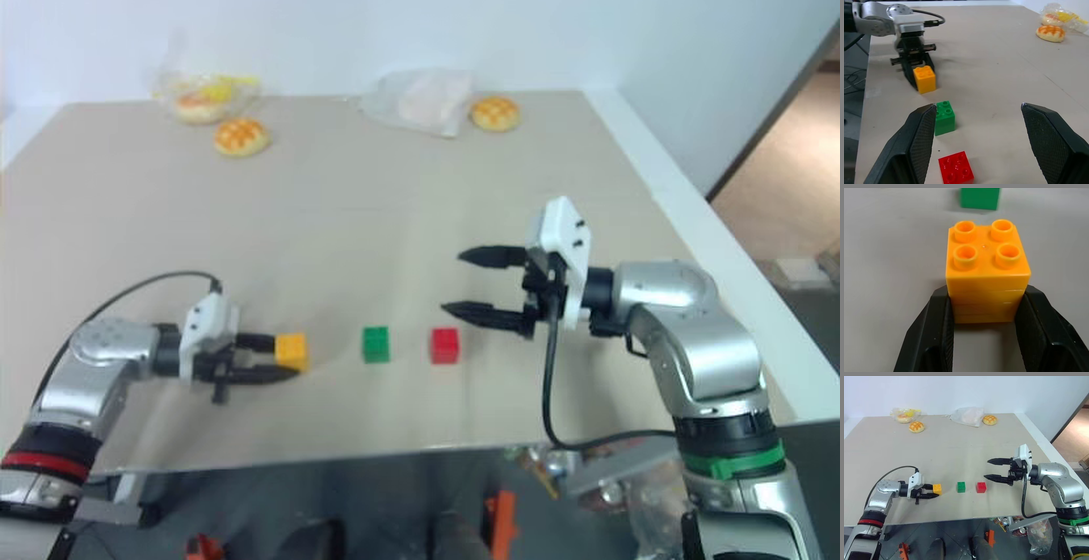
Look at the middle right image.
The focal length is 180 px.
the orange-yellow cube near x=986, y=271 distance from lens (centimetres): 7.3
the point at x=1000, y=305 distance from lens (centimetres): 8.4
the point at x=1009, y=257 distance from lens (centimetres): 7.1
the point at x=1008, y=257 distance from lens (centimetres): 7.1
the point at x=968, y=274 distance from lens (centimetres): 7.2
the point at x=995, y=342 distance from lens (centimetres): 9.0
